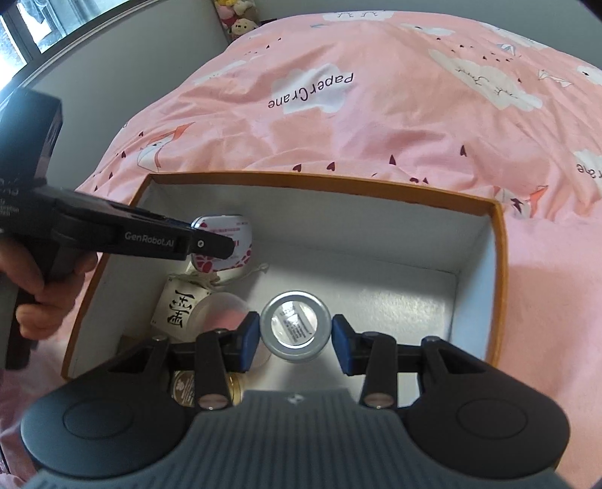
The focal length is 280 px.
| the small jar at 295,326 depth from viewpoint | 14.2 cm |
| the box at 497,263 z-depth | 13.4 cm |
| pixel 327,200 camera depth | 20.2 cm |
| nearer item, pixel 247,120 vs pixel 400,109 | pixel 400,109 |
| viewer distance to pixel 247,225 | 25.3 cm |
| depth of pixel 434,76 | 32.9 cm |
